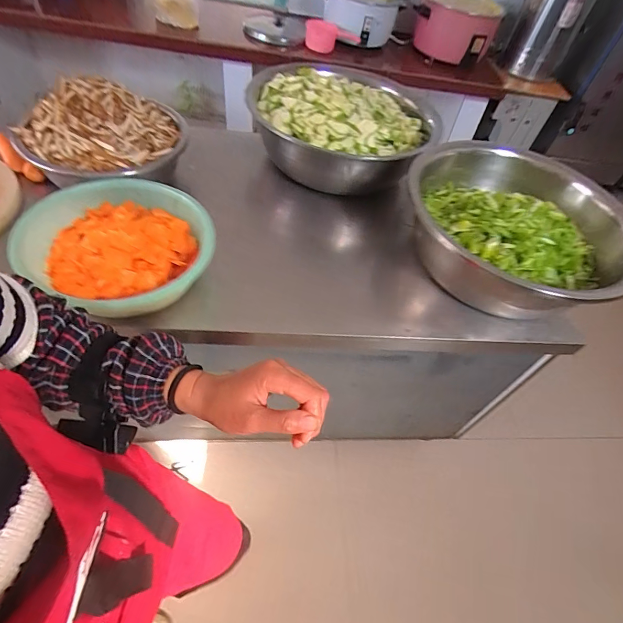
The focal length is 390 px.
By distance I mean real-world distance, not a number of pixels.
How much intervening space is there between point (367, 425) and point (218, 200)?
86.3 cm

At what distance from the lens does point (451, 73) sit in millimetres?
2342

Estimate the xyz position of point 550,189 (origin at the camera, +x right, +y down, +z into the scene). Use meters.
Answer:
(0.673, -0.340, 1.103)

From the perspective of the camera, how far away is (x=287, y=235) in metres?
1.123

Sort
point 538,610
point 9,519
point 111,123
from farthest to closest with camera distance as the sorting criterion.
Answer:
point 538,610
point 111,123
point 9,519

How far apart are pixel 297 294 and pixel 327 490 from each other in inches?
34.75

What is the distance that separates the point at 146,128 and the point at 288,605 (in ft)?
4.866

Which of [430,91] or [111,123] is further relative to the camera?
[430,91]

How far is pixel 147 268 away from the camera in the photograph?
2.504 ft

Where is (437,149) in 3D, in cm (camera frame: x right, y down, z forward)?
(34.4, -44.0, 107.4)

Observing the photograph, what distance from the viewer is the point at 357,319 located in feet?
2.930

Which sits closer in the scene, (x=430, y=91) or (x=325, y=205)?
(x=325, y=205)

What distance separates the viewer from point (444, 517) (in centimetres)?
147.4

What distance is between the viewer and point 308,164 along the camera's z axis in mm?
1065

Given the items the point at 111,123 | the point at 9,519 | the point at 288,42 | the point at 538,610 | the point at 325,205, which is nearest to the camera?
the point at 9,519

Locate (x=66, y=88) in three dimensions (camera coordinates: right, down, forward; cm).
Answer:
(-54.1, -49.0, 88.0)

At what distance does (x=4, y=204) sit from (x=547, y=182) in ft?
4.633

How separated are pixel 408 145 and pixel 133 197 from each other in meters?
0.776

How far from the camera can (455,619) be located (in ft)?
4.186

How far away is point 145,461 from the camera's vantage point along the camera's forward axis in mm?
556

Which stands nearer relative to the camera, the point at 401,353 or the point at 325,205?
the point at 401,353

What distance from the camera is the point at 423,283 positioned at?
1002 mm

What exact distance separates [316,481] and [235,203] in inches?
41.28
